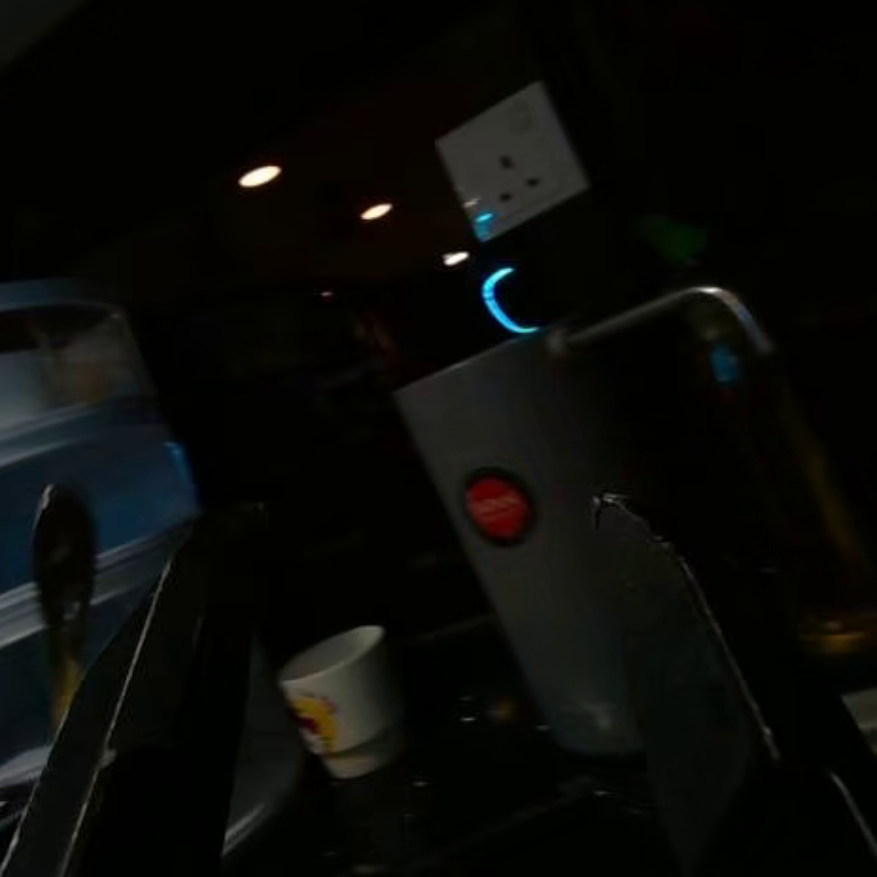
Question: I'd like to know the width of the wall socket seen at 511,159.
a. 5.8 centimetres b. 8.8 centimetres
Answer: b.

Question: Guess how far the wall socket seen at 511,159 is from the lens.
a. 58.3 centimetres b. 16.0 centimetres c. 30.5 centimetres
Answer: a.

